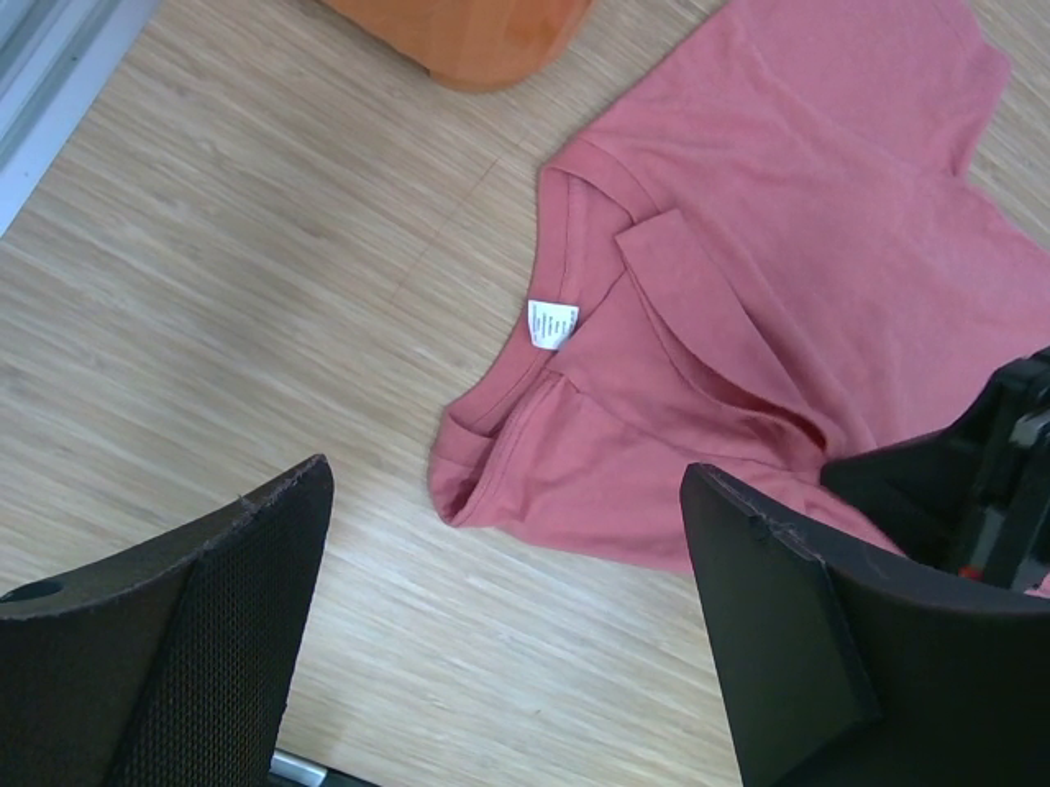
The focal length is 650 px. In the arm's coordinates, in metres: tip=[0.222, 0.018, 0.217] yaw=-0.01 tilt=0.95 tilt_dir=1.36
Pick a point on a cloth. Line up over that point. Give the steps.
Cloth: pixel (796, 286)
Spot straight below the gripper: (414, 449)
Gap right in the picture ≈ 0.242 m
Gap up in the picture ≈ 0.101 m
Picture right, in the arm's axes = (cos(yaw), sin(yaw)) = (cos(-0.01), sin(-0.01)) = (1.000, -0.010)
Picture up, in the arm's axes = (-sin(yaw), cos(yaw)) = (0.010, 1.000)
Move = gap right × picture right + gap up × picture up = 0.242 × (1.000, -0.010) + 0.101 × (0.010, 1.000) = (0.243, 0.099) m
New position = tip + move = (0.222, 0.018) + (0.243, 0.099) = (0.465, 0.117) m
Distance to move = √(0.243² + 0.099²) = 0.262 m
Lined up to begin with (within 0.02 m)? 0.262 ≥ 0.02, so no
